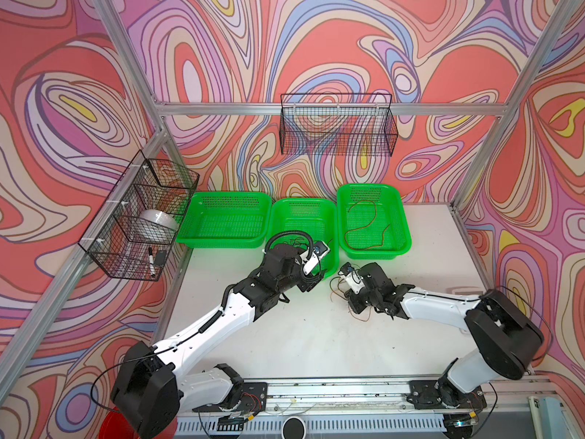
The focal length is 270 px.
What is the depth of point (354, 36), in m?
0.794
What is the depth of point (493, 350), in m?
0.458
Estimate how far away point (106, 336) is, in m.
0.707
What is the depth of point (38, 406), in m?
0.529
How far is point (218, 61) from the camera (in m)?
0.831
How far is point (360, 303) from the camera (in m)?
0.806
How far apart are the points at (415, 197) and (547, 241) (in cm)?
56.4
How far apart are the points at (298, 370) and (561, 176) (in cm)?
93.5
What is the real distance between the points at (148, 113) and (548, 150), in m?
1.255
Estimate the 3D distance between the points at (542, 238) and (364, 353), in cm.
63.5
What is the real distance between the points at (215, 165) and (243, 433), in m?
0.929
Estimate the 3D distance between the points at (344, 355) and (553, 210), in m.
0.739
